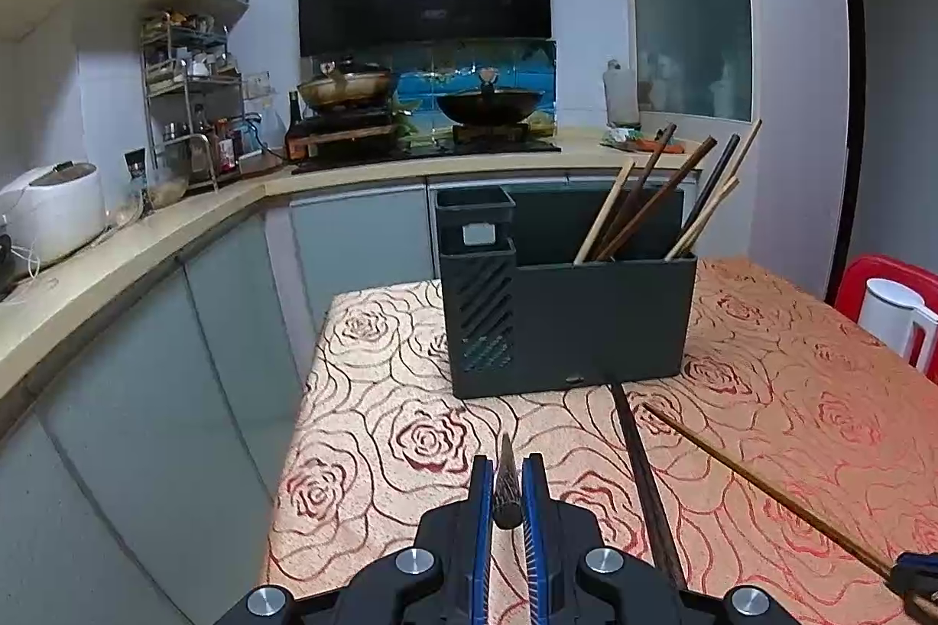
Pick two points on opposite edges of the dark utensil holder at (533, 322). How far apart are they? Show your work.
True size ~ 16.7 cm
Opposite edges: (560, 190), (579, 385)
Size in the image = sqrt((579 - 560)**2 + (385 - 190)**2) = 196 px
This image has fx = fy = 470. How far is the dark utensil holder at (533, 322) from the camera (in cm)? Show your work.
Depth = focal length * true size / size in the image = 470 * 16.7 / 196 = 40.0 cm
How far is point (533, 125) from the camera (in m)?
1.578
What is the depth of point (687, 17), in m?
1.051
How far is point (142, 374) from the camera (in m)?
0.570
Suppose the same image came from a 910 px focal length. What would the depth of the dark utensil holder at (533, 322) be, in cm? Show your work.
Depth = focal length * true size / size in the image = 910 * 16.7 / 196 = 77.5 cm
